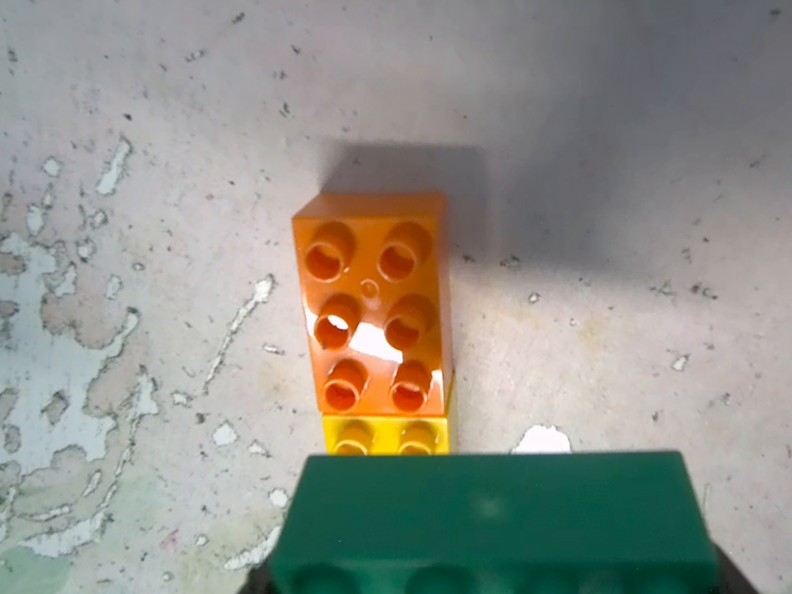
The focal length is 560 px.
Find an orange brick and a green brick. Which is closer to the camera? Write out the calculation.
Orange brick: pixel (370, 257), depth ≈ 12.5 cm
Green brick: pixel (464, 575), depth ≈ 7.6 cm
Comparison: 7.6 < 12.5
Closer to the camera: green brick
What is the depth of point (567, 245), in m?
0.144
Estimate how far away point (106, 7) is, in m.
0.132
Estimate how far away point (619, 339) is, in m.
0.153
